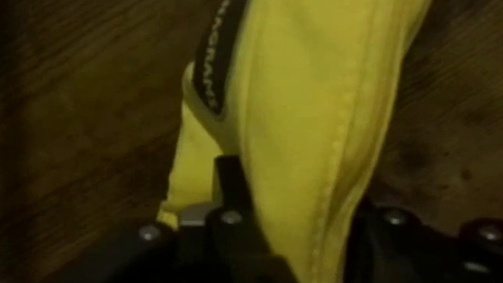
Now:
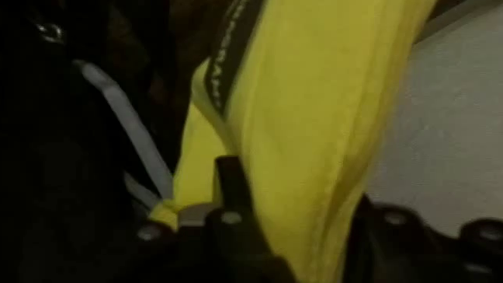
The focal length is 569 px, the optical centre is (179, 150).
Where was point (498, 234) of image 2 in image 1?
on the gripper
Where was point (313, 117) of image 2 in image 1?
moved
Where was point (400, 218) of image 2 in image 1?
on the gripper
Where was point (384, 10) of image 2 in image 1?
moved
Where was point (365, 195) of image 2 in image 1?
on the gripper
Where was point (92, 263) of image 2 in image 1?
on the gripper
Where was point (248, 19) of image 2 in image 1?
moved
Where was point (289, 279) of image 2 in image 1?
on the gripper
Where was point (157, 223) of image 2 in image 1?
on the gripper
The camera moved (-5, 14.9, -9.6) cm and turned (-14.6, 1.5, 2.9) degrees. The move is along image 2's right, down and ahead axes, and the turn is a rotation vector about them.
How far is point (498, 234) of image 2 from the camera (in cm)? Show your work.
Same point in image 1: it moves with the camera, so can't triangulate
Estimated depth ≈ 12.1 cm
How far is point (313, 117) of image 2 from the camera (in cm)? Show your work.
Same point in image 1: it moved, so can't triangulate
Estimated depth ≈ 14.0 cm
